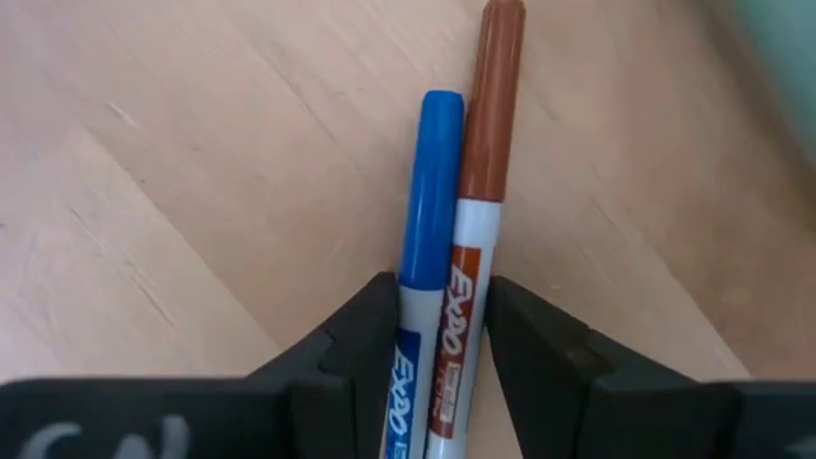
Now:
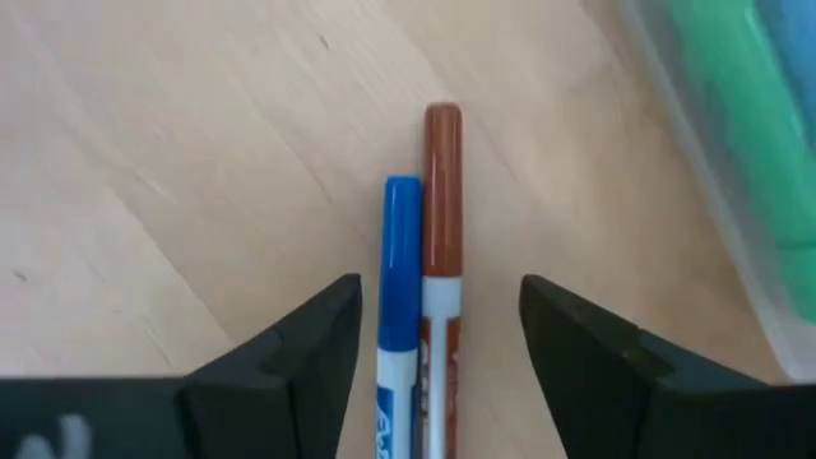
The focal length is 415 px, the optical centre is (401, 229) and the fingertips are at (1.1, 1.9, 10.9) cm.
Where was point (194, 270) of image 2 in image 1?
[178, 211]
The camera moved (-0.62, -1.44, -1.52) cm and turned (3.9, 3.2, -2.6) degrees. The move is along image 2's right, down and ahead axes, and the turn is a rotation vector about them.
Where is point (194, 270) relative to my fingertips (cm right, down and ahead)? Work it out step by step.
Match in image 1: (178, 211)
Lens distortion: small
Without the rotation = (178, 211) rotated by (-3.9, -3.2, 2.6) degrees = (148, 228)
Parallax in x = 148 - 194 = -46 px
Pixels from centre = 148 - 401 = -253 px
Depth = (focal length * move right - pixels from centre * move ahead) / parallax = (415 * (-0.62) - (-253) * (-1.52)) / (-46) = (-257.3 - 384.56) / (-46) = -641.86 / (-46) = 14.0 cm
Right of the camera = (x - centre x) * depth / focal length = (194 - 401) * 14.0 / 415 = -7.0 cm
Down from the camera = (y - centre y) * depth / focal length = (270 - 229) * 14.0 / 415 = 1.4 cm
From the fingertips = (right, down, depth) - fingertips = (-7.0, 1.4, 14.0) - (1.1, 1.9, 10.9) = (-8.1, -0.5, 3.1) cm
Would the fingertips close on that exact spot? no
